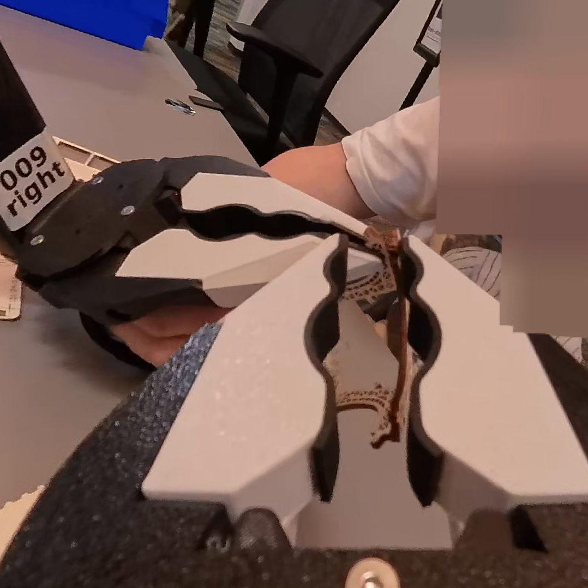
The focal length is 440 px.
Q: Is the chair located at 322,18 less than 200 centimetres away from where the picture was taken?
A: Yes
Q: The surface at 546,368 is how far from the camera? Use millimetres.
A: The surface at 546,368 sits about 78 millimetres away.
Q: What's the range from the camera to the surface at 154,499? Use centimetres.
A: Around 6.9 centimetres.
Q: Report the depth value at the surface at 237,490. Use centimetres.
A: About 6.7 centimetres from the camera.
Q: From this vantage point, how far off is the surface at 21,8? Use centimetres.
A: It's about 57.8 centimetres away.
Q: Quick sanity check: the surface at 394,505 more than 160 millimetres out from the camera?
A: Yes
